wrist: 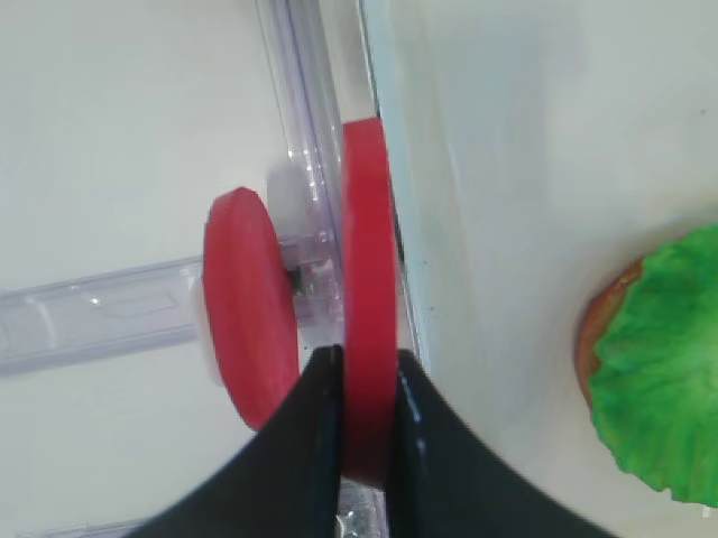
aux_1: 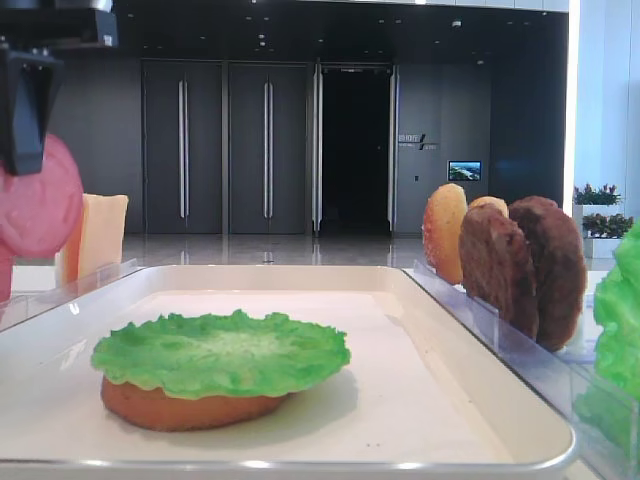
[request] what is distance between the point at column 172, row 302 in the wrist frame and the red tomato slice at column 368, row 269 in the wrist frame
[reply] 15.6 cm
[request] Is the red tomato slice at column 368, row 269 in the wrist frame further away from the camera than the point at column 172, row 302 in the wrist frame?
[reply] nope
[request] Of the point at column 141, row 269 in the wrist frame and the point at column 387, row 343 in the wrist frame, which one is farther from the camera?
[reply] the point at column 141, row 269 in the wrist frame
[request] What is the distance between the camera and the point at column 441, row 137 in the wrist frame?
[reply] 21.2 cm
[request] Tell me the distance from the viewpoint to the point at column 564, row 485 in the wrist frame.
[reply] 24.8 cm
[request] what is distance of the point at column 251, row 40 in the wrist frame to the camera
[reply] 20.5 cm
